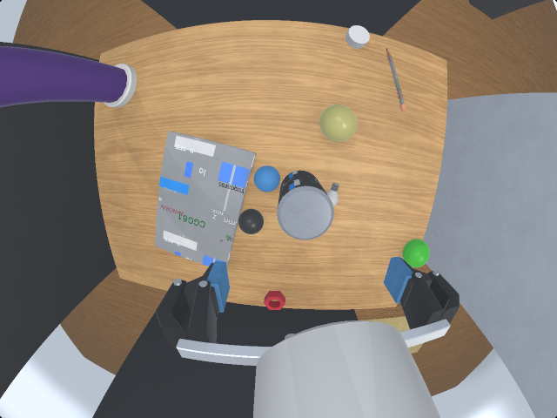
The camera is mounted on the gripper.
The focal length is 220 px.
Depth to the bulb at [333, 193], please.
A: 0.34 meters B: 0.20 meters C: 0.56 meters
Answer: A
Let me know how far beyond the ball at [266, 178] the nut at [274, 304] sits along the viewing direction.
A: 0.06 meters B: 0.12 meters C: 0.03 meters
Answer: B
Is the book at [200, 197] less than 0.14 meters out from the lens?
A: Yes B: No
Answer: B
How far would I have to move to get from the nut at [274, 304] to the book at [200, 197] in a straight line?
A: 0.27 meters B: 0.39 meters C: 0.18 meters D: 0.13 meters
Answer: A
